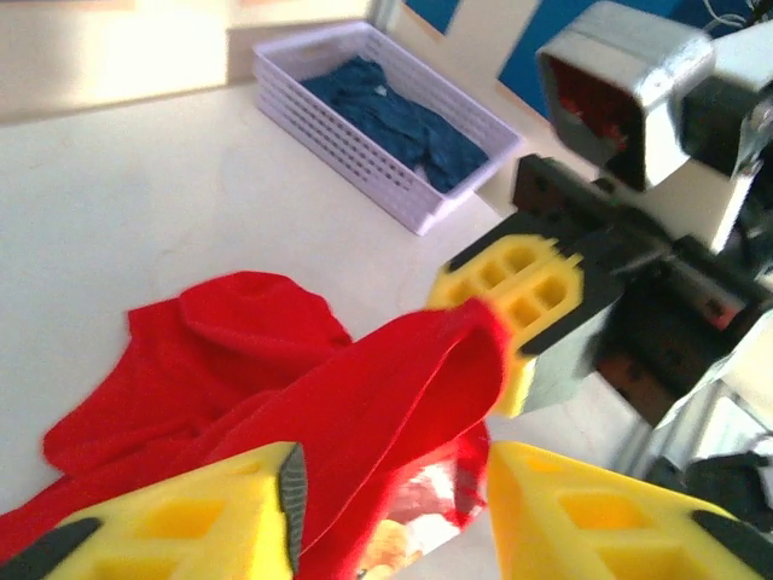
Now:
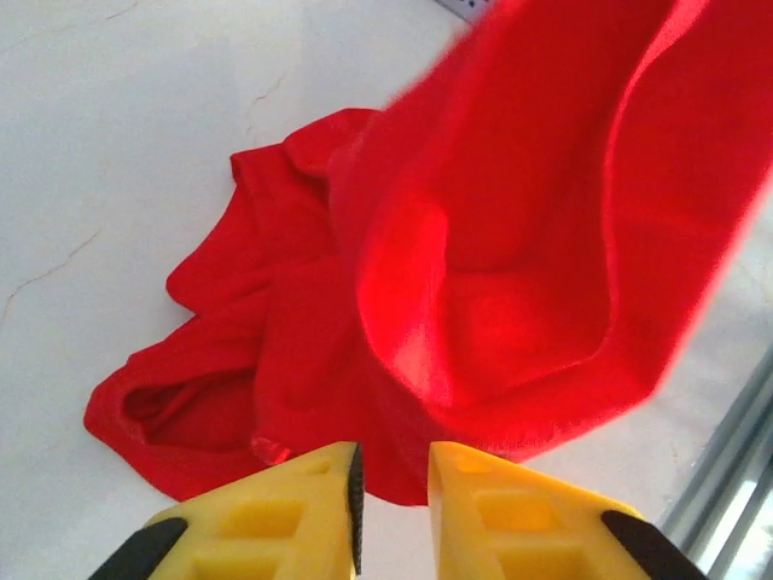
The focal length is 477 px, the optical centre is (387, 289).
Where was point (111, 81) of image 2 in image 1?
[17, 227]
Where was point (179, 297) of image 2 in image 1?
[50, 457]
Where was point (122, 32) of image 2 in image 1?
[37, 179]
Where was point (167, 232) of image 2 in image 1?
[49, 384]
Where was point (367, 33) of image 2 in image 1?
[273, 195]
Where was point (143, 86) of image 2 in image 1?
[49, 234]
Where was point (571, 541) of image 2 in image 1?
on the gripper
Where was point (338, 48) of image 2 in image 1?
[244, 208]
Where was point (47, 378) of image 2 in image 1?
out of view
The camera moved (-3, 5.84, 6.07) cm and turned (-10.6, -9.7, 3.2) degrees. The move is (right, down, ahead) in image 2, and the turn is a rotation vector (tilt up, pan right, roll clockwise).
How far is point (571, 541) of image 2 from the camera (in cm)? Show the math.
In image 1: it moves with the camera, so can't triangulate
Depth by eye ~ 5.8 cm
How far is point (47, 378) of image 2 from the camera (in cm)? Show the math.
In image 1: out of view, so can't triangulate
Depth by eye ~ 30.2 cm
